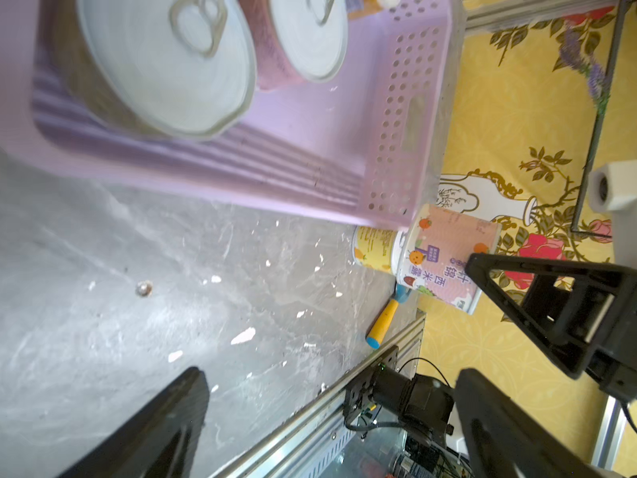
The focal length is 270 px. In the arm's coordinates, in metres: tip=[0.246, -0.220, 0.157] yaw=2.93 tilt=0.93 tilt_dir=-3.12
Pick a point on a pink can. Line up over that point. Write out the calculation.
Pink can: at (297, 30)
Spot straight below the gripper: (153, 271)
Gap right in the picture: about 0.085 m
Gap up in the picture: about 0.144 m
Picture right, in the arm's axes = (cos(yaw), sin(yaw)) = (cos(2.93), sin(2.93)) = (-0.978, 0.210)
Picture up, in the arm's axes = (-sin(yaw), cos(yaw)) = (-0.210, -0.978)
Move = gap right * picture right + gap up * picture up = 0.085 * (-0.978, 0.210) + 0.144 * (-0.210, -0.978) = (-0.113, -0.123) m
Goal = tip + move = (0.246, -0.220) + (-0.113, -0.123) = (0.133, -0.343) m
Length of the move = sqrt((-0.113)^2 + (-0.123)^2) = 0.167 m
Lined up to begin with (within 0.02 m)? 0.167 >= 0.02, so no
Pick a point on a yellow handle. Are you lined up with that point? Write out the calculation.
Yellow handle: at (374, 337)
Spot straight below the gripper: (153, 271)
Gap right in the picture: about 0.306 m
Gap up in the picture: about -0.220 m
Picture right, in the arm's axes = (cos(yaw), sin(yaw)) = (cos(2.93), sin(2.93)) = (-0.978, 0.210)
Picture up, in the arm's axes = (-sin(yaw), cos(yaw)) = (-0.210, -0.978)
Move = gap right * picture right + gap up * picture up = 0.306 * (-0.978, 0.210) + (-0.220) * (-0.210, -0.978) = (-0.253, 0.279) m
Goal = tip + move = (0.246, -0.220) + (-0.253, 0.279) = (-0.007, 0.059) m
Length of the move = sqrt((-0.253)^2 + 0.279^2) = 0.377 m
Lined up (within 0.02 m)? 0.377 >= 0.02, so no
